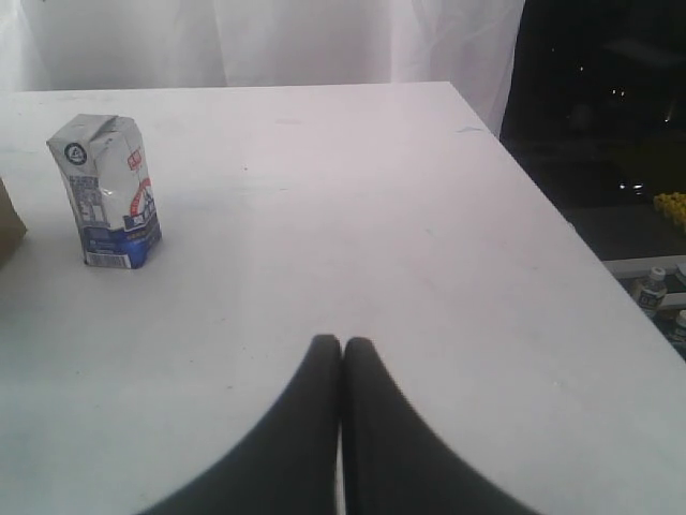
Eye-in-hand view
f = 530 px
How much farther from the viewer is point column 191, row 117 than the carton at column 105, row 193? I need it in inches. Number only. 10.8
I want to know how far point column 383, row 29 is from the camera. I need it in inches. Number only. 30.3
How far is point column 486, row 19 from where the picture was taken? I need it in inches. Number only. 30.7
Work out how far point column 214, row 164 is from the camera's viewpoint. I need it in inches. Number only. 21.0
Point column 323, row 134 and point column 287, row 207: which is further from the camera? point column 323, row 134
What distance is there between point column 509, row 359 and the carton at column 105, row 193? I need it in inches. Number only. 11.2
